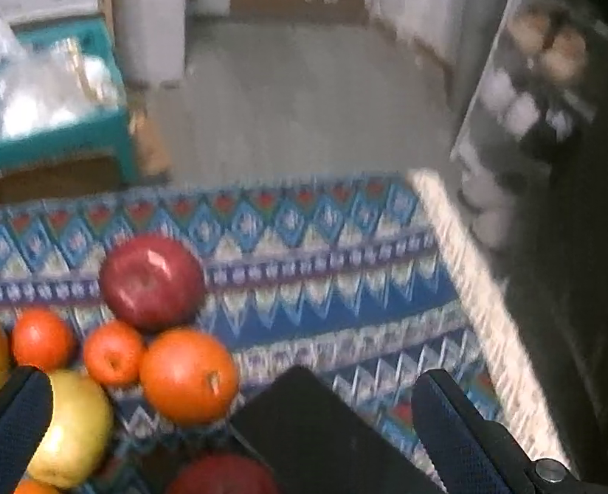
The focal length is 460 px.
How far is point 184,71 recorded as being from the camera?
1237 millimetres

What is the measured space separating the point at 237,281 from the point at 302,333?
6.8 centimetres

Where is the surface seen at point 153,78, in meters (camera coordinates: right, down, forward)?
(-0.399, -0.466, 1.138)

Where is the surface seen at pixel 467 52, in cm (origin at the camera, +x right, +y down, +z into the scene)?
(51.2, -57.7, 122.8)

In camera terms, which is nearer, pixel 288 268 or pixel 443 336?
pixel 443 336

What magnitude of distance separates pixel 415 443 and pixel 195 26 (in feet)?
5.091

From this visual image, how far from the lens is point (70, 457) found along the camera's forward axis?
210mm

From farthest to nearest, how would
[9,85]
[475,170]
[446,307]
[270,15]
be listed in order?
1. [270,15]
2. [475,170]
3. [9,85]
4. [446,307]

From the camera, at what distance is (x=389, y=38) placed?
1634 mm

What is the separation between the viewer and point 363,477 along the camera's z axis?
0.890ft

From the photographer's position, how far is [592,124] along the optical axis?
1.782 ft

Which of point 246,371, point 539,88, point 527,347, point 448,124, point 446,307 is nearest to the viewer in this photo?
point 246,371

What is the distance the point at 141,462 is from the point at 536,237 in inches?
27.39

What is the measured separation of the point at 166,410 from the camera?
0.843 feet

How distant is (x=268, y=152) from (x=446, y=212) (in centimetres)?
69.7

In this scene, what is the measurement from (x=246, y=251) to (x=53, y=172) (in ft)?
1.008

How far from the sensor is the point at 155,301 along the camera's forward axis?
287 mm

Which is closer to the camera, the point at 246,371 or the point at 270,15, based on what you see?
the point at 246,371

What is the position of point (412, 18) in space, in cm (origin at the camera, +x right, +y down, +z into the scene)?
(43.9, -85.3, 154.0)

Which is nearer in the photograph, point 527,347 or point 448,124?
point 527,347

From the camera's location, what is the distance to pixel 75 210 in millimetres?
351

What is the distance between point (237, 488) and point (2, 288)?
0.247 metres

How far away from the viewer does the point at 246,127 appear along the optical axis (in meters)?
1.104
